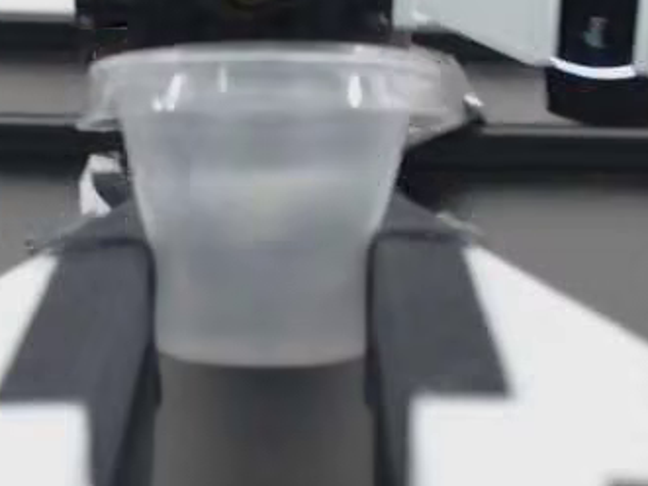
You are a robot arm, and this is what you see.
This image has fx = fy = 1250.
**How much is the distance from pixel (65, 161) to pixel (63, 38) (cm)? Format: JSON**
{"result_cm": 18.5}

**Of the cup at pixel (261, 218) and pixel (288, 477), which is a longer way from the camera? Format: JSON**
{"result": "pixel (288, 477)"}

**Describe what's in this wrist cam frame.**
A translucent plastic cup with a clear lid sits between two dark gripper pads over a grey surface, with blurry dark and white equipment behind it.

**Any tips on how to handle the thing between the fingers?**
Squeeze gently and keep it upright, since thin plastic can buckle and any contents could spill.

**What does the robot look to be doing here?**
It seems to be gripping or picking up a small plastic container.

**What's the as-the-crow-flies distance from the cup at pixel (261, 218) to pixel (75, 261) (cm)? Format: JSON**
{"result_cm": 1.6}

